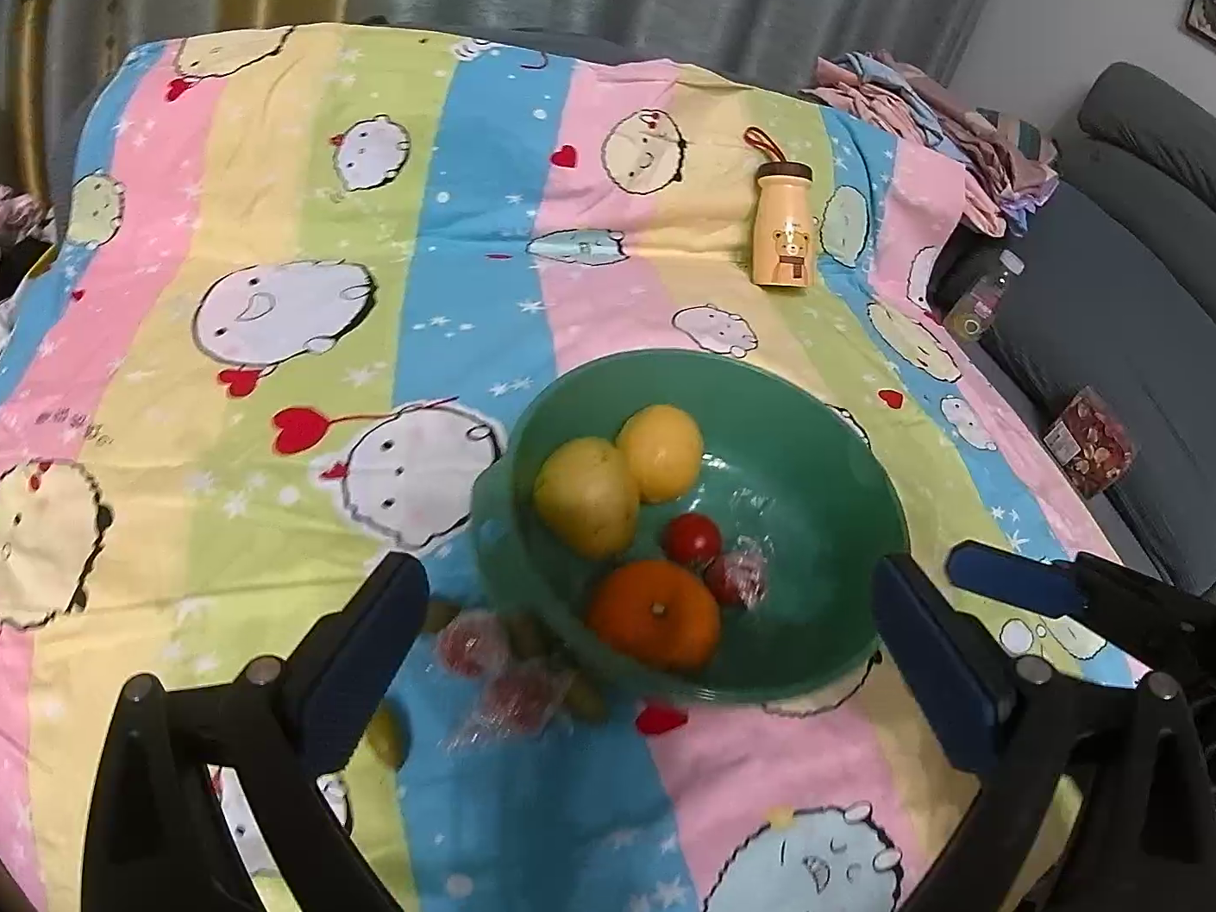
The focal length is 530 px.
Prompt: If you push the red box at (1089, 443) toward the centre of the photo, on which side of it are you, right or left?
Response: Right

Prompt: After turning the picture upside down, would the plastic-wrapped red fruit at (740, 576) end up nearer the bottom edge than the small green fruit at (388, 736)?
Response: Yes

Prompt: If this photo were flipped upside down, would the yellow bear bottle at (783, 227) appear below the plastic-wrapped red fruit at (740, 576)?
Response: Yes

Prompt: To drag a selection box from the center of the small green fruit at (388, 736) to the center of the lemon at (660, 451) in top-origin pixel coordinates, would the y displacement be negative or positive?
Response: Negative

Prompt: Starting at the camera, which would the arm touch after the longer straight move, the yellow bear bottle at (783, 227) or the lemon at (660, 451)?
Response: The yellow bear bottle

